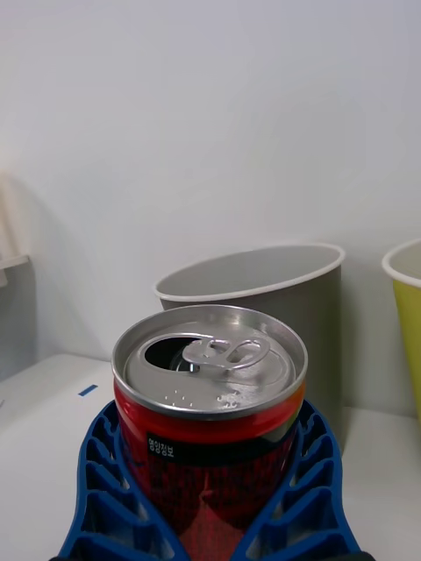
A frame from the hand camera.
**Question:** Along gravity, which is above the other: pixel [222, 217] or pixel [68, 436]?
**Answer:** Pixel [222, 217].

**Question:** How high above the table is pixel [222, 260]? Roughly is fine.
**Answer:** 9 in.

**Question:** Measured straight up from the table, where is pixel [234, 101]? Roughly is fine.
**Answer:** 16 in.

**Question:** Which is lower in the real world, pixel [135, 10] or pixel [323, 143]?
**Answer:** Pixel [323, 143].

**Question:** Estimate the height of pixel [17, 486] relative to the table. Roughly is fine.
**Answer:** 0 in.

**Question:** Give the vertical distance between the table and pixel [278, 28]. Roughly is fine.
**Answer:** 18 in.

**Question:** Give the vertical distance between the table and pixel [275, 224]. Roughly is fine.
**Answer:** 10 in.

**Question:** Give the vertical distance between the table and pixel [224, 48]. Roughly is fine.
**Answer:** 19 in.

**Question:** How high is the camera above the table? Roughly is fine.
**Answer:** 12 in.

